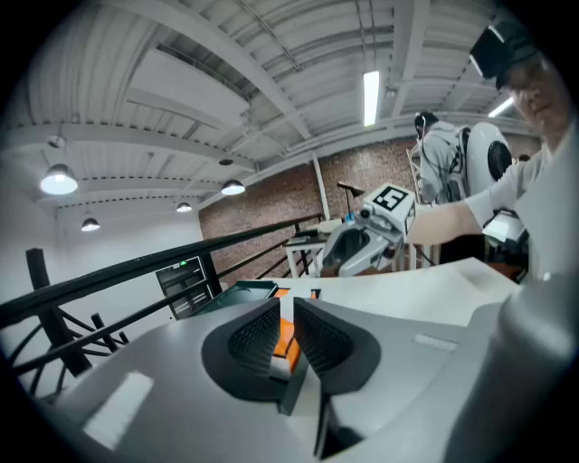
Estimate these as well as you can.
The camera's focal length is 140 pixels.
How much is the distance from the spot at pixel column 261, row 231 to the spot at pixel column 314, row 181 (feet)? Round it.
8 feet
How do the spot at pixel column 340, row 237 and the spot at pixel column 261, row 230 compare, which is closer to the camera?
the spot at pixel column 340, row 237
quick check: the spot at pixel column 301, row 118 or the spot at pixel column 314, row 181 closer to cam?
the spot at pixel column 301, row 118
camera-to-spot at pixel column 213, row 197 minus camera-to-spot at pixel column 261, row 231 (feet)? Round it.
12 feet
